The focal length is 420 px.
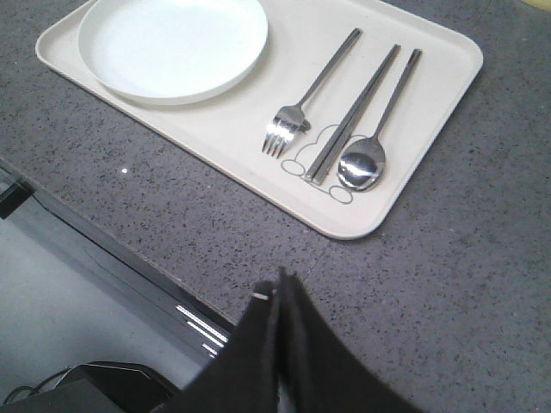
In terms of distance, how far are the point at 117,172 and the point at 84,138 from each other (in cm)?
4.9

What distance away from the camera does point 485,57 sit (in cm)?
43.1

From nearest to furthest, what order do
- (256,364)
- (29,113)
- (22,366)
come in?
1. (256,364)
2. (29,113)
3. (22,366)

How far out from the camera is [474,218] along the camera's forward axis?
336mm

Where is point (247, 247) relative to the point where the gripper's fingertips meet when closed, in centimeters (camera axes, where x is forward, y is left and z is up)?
(20.7, 2.2, -0.7)

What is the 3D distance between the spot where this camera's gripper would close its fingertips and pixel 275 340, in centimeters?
3.1

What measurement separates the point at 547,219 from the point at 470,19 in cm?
24.4

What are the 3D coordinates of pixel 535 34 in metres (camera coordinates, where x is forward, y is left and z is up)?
(0.449, -0.276, 0.170)

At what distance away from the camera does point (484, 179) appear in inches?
13.99

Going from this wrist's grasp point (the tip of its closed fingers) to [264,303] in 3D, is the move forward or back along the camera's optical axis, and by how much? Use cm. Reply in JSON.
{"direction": "back", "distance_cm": 1.9}

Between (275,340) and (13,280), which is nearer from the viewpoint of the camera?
(275,340)

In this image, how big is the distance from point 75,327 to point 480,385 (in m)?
1.012

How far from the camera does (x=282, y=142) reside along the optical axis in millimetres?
368

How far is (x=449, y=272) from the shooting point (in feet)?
1.028

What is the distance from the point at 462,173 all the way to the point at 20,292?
44.04 inches

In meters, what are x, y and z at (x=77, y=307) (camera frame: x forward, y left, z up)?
(1.073, 0.492, -0.279)

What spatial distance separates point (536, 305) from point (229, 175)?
24.7cm

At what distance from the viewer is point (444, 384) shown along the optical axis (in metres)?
0.275

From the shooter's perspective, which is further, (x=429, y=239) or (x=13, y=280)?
(x=13, y=280)

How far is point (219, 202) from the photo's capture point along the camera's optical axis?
343 millimetres

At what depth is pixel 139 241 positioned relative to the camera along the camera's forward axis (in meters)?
0.326

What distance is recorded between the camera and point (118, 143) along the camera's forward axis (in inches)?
14.66

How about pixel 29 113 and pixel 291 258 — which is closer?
pixel 291 258

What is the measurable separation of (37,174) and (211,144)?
0.145m

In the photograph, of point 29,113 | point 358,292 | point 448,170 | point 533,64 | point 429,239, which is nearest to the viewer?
point 358,292

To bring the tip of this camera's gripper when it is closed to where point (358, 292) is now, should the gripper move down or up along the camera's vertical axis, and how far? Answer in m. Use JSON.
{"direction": "down", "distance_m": 0.037}

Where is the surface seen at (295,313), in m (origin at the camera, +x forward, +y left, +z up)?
(0.092, -0.005, -0.026)
